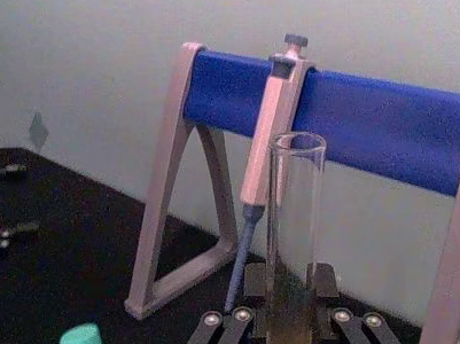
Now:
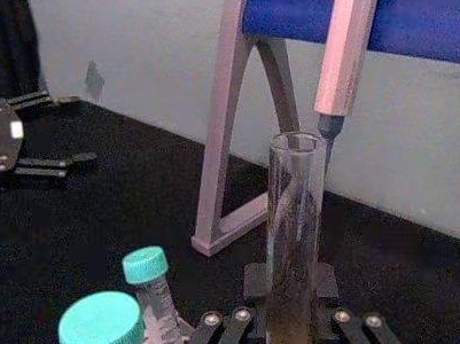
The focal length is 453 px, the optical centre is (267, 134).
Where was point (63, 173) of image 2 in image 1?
[6, 243]
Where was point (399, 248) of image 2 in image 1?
hidden
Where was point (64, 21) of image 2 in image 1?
[12, 73]
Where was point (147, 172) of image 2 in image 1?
[86, 232]
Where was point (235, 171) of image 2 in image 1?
[172, 233]
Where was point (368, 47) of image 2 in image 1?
hidden
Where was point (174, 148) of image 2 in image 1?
[115, 207]
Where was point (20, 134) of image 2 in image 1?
out of view
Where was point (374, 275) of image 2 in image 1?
hidden
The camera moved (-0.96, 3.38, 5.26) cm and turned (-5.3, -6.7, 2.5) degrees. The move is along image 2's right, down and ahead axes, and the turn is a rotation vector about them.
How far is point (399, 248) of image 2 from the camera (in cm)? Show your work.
In image 1: hidden, so can't triangulate
Estimated depth ≈ 43.1 cm
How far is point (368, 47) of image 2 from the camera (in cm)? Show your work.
In image 1: hidden, so can't triangulate
Estimated depth ≈ 31.0 cm
